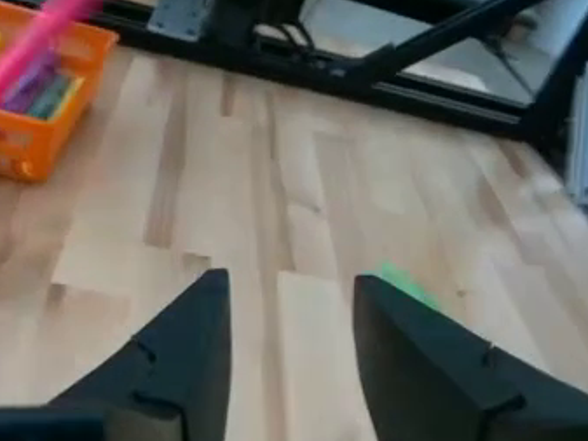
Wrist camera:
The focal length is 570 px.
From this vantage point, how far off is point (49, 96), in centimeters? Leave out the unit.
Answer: 39.8
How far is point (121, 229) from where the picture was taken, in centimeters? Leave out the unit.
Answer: 34.7
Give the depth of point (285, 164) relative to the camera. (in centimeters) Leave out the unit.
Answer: 46.5
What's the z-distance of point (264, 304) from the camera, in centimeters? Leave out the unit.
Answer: 34.0
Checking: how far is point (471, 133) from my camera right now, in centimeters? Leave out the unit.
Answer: 63.3
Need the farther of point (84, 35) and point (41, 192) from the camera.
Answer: point (84, 35)
